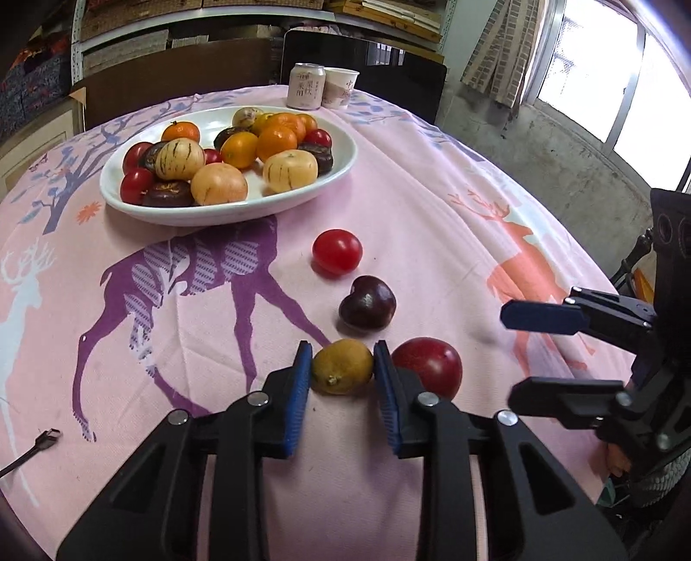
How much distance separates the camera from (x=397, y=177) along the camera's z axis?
276 millimetres

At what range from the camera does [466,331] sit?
0.531 ft

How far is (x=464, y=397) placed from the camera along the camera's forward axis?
0.131 m

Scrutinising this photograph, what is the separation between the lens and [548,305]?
0.118 meters

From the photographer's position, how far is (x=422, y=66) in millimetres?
1024

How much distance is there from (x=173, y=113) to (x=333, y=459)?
1.797 feet

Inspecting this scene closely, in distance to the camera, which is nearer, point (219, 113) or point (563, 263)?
point (563, 263)

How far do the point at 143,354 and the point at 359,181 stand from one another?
242mm

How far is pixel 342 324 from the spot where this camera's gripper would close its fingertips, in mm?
24

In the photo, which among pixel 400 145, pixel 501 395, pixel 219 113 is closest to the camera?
pixel 501 395

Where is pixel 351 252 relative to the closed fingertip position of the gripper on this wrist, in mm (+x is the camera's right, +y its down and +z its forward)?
(6, -54, 31)

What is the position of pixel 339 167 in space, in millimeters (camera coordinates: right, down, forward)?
(-1, -103, 218)

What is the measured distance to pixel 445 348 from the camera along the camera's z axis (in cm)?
11.8

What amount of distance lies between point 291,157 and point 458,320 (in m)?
0.170

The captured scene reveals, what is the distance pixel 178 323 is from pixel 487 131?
1670 mm

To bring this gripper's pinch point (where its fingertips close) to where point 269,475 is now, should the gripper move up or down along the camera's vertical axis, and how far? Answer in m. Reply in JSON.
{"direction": "down", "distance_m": 0.050}

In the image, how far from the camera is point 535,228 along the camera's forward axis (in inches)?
10.70

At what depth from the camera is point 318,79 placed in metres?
0.366

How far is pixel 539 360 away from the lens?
0.501 ft

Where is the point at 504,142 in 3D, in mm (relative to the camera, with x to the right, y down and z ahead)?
(913, -799, 1124)

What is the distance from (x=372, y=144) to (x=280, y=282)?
0.271 m

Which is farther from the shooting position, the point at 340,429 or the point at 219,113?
the point at 219,113

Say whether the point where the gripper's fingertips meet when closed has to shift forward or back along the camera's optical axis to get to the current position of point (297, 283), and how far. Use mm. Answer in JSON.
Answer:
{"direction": "forward", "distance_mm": 34}

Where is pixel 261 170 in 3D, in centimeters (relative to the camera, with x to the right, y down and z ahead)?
(-7.5, -10.8, 22.5)

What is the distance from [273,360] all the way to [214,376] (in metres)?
0.032

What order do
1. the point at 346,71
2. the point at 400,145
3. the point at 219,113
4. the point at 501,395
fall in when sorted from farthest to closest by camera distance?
the point at 346,71 → the point at 400,145 → the point at 219,113 → the point at 501,395

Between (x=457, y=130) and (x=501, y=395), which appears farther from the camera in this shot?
(x=457, y=130)
